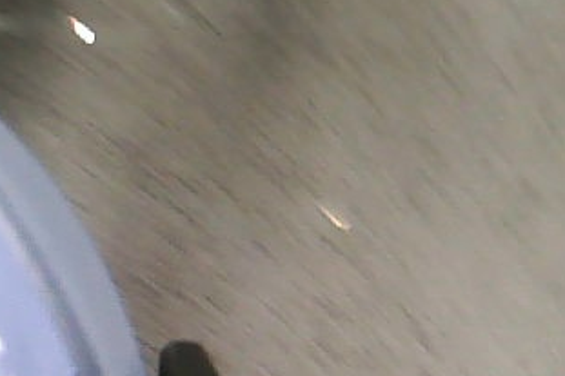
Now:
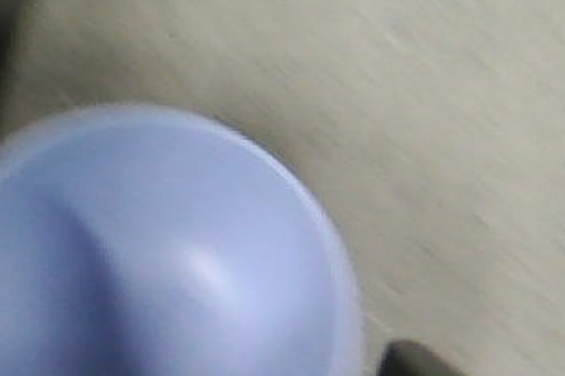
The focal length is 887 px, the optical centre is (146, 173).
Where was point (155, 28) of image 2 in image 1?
out of view
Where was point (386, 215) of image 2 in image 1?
[520, 313]
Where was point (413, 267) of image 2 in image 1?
out of view
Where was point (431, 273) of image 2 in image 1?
out of view
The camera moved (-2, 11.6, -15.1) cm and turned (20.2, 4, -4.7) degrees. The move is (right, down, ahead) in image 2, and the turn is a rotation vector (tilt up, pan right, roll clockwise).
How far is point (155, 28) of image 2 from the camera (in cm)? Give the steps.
In image 1: out of view, so can't triangulate
Depth ≈ 43.9 cm
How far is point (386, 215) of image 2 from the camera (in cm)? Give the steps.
In image 1: (520, 313)
Lens distortion: small
With the camera's turn undone = (520, 313) rotated by (-20.2, -4, 4.7) degrees = (466, 691)
Shift in y = 691 - 215 = 476 px
Pixels from centre = 691 - 173 = 518 px
Depth = (focal length × move down - pixels from centre × move ahead) / shift = (887 × 11.6 - 518 × (-15.1)) / 476 = (10289.2 - (-7821.8)) / 476 = 18111 / 476 = 38.0 cm
